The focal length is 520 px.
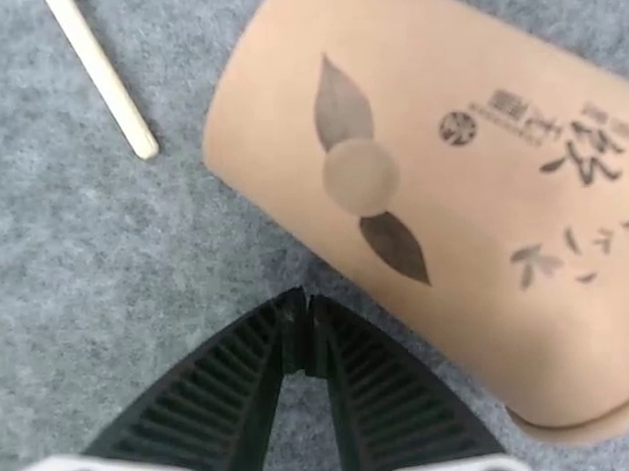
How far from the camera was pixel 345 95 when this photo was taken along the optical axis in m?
0.084

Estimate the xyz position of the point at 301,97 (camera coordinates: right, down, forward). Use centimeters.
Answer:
(-0.2, -2.3, 8.6)

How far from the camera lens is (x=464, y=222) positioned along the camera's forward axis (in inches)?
3.22

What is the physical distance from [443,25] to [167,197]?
8.1cm

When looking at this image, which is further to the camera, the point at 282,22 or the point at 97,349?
the point at 97,349

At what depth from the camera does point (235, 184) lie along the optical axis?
4.20 inches

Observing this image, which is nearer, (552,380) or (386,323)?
(552,380)

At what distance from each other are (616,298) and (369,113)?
0.047 meters

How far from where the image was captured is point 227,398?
93 mm

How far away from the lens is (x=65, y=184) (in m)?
0.132

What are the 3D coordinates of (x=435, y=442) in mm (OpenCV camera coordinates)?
(19, 33, 82)

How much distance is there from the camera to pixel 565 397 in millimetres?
84

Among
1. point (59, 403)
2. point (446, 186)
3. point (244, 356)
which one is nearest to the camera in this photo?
point (446, 186)

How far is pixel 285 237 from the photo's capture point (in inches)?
5.40

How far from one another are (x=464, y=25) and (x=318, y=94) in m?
0.027

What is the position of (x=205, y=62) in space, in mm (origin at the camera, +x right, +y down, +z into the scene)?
(-29, -45, 138)

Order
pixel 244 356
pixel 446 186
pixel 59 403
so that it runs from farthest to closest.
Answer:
pixel 59 403 → pixel 244 356 → pixel 446 186

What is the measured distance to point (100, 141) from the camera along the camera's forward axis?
13.4 centimetres

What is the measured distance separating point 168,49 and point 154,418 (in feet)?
0.306

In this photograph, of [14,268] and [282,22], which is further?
[14,268]

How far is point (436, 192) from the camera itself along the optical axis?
82 mm

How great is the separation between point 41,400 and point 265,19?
104 mm

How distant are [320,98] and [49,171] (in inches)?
3.21
